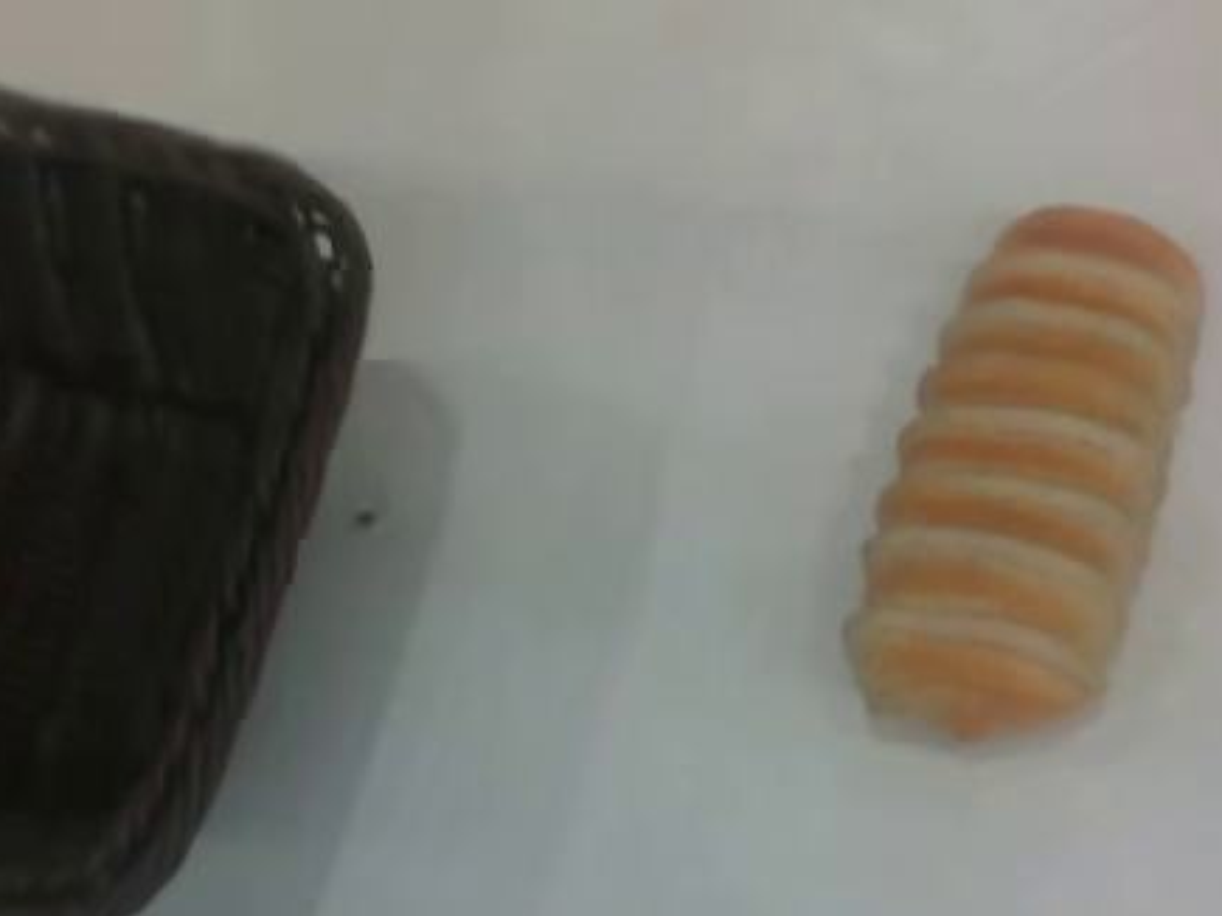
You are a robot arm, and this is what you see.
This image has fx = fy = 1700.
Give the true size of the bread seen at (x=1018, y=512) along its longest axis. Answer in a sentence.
It measures roughly 0.142m.
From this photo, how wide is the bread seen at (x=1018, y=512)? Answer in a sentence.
My estimate is 0.063m.
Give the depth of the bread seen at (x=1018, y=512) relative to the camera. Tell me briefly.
Depth: 0.411m.
